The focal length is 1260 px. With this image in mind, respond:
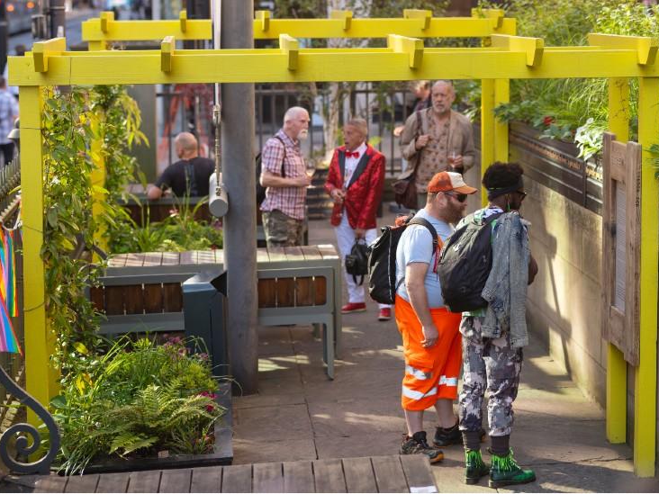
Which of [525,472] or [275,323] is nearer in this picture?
[525,472]

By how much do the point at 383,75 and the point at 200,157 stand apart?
5.11m

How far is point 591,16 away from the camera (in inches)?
386

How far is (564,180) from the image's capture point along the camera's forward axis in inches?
338

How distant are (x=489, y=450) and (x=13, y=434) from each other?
7.94ft

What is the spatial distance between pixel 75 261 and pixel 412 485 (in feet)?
9.40

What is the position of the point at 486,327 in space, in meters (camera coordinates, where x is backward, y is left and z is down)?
(-6.28, -0.78, 0.40)

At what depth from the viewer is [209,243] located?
33.4 ft

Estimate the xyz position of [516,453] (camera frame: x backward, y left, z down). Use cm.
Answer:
(-701, -104, 115)

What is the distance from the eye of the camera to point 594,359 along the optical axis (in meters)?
7.90

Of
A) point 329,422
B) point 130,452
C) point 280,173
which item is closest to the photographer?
point 130,452

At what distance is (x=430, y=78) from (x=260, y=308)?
275cm

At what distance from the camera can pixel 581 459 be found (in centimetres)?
691

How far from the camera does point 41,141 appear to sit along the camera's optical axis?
647cm

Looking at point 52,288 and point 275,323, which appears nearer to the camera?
point 52,288

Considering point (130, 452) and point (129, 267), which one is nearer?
point (130, 452)

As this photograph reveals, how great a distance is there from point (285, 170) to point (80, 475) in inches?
174

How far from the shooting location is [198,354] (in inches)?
291

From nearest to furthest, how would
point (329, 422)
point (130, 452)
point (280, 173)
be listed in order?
point (130, 452) < point (329, 422) < point (280, 173)

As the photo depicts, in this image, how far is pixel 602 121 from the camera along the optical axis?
26.0 ft

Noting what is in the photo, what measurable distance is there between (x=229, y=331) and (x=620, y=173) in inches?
112

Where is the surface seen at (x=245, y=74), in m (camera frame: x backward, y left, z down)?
(-6.34, 0.42, -0.87)

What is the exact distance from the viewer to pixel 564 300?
8.71 meters
